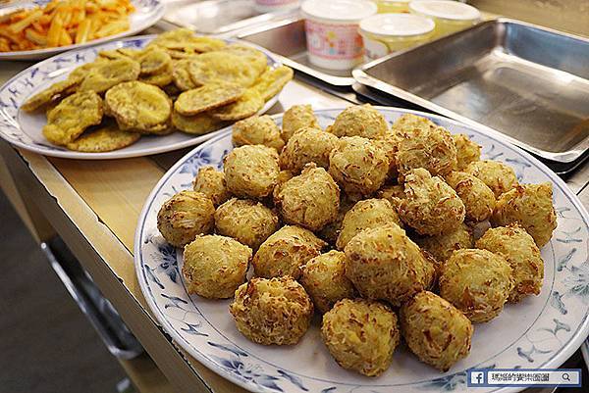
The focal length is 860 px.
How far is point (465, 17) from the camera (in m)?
1.041
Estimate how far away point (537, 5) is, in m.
1.112
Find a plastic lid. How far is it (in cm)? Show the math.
Pixel: (397, 24)
Edges: (360, 24), (435, 24)
Span in pixels = 435 - 360 = 75 px
True span ≈ 8.8 cm
Distance = focal length · true span / span in pixels = 860 · 8.8 / 75 = 100.9 cm
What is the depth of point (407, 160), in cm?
67.3
